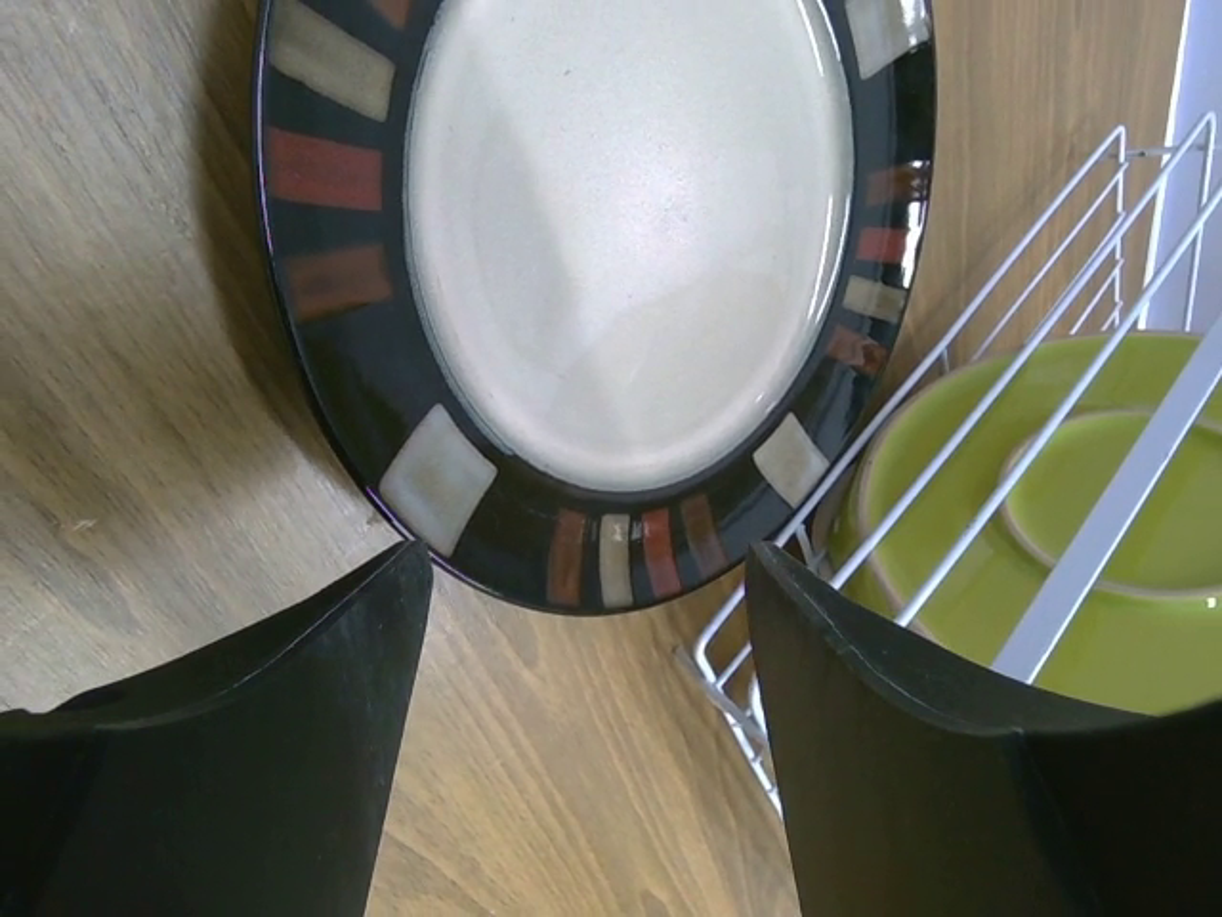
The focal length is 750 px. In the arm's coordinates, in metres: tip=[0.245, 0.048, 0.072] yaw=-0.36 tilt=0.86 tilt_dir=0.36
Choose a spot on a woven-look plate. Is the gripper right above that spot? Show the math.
Woven-look plate: at (592, 247)
Going straight down, the gripper lands at: (475, 502)
Gap right in the picture ≈ 0.045 m
Gap up in the picture ≈ 0.056 m
Picture right, in the arm's axes = (cos(yaw), sin(yaw)) = (cos(-0.36), sin(-0.36)) = (0.936, -0.352)
Picture up, in the arm's axes = (-sin(yaw), cos(yaw)) = (0.352, 0.936)
Move = gap right × picture right + gap up × picture up = 0.045 × (0.936, -0.352) + 0.056 × (0.352, 0.936) = (0.062, 0.037) m
Goal = tip + move = (0.245, 0.048) + (0.062, 0.037) = (0.307, 0.085) m
Length of the move = √(0.062² + 0.037²) = 0.072 m
Lined up (within 0.02 m)? 0.072 ≥ 0.02, so no
